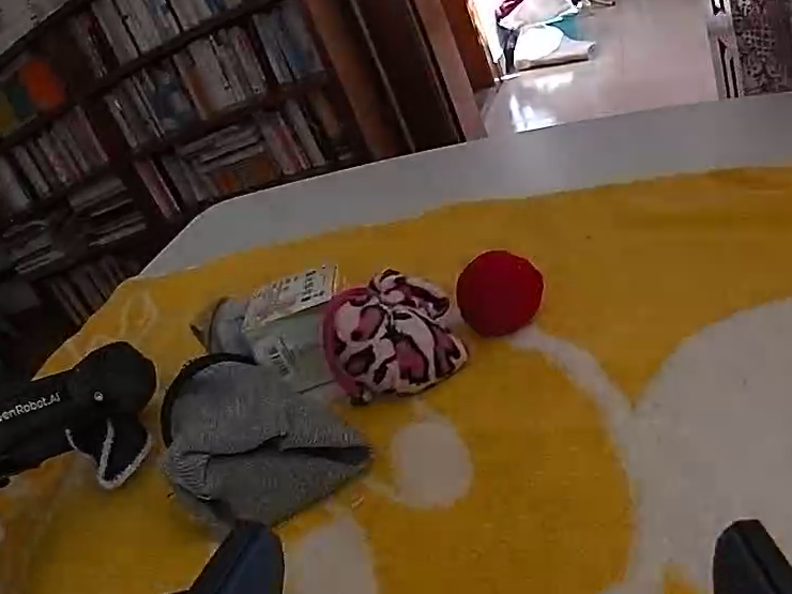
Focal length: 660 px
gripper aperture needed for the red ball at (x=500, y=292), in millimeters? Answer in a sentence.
The real-world width of the red ball at (x=500, y=292) is close to 41 mm.

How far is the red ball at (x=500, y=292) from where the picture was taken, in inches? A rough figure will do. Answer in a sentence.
The red ball at (x=500, y=292) lies at roughly 12 in from the camera.

